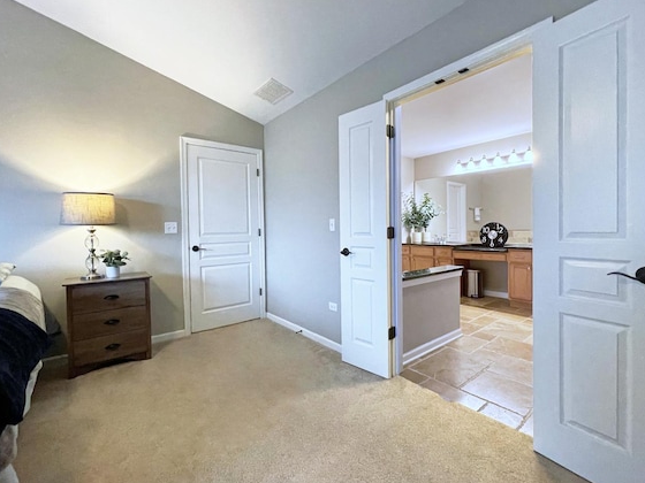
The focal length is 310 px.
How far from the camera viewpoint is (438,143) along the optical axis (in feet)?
15.0

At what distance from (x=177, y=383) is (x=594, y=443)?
2.43 meters

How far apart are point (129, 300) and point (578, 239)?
10.1 feet

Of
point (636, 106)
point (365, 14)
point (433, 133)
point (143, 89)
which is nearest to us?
point (636, 106)

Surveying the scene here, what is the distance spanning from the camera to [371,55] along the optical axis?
2.31 meters

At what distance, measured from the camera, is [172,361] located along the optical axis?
8.88 feet

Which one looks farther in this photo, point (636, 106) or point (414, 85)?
point (414, 85)

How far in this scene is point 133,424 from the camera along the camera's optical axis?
184 cm

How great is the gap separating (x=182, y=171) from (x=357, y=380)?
262 cm

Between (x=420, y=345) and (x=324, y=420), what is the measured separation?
4.06ft

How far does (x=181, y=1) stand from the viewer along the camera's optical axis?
7.01 feet

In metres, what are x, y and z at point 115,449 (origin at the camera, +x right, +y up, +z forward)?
(-1.05, -1.05, 1.64)

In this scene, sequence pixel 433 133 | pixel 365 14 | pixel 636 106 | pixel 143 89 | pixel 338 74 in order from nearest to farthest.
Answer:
pixel 636 106 → pixel 365 14 → pixel 338 74 → pixel 143 89 → pixel 433 133

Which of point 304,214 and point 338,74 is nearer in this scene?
point 338,74

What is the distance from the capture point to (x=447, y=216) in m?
5.08

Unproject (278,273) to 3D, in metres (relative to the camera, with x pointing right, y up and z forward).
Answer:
(-0.51, -0.36, 3.66)

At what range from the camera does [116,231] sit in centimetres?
298

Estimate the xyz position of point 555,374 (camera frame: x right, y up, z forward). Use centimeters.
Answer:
(107, -61, 141)

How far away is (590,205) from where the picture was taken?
1.27 m

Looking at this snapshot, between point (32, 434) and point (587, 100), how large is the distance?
318 cm

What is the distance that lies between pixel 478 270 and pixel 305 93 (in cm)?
363

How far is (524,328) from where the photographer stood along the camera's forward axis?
326cm

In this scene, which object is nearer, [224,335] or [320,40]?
[320,40]
